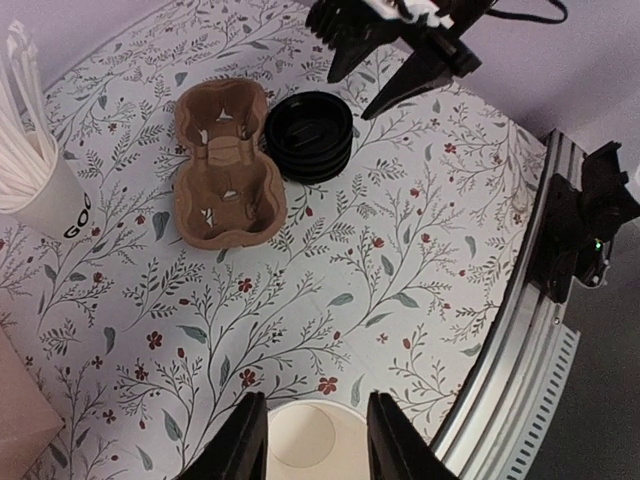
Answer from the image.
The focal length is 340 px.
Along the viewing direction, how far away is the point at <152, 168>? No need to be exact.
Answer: 14 inches
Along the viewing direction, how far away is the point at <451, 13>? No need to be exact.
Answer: 7 inches
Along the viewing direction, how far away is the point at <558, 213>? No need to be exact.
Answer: 14 inches
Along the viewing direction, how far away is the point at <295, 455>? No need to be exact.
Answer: 10 inches
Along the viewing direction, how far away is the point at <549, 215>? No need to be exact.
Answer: 15 inches
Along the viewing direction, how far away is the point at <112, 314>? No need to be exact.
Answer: 11 inches
